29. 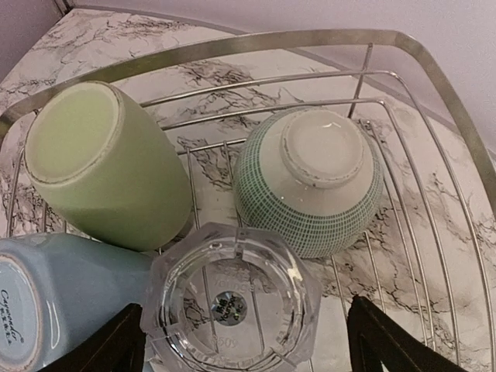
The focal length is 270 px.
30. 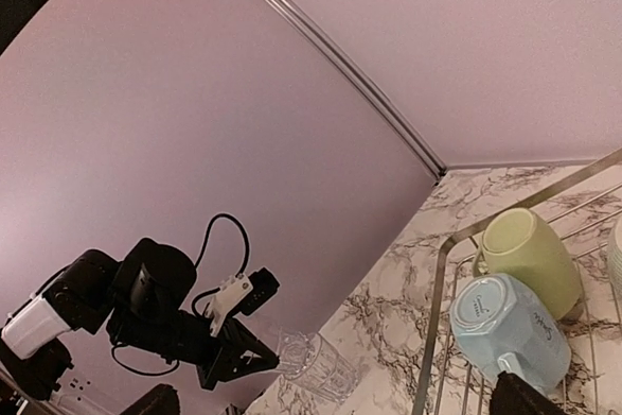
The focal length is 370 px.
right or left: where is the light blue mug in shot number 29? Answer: Left.
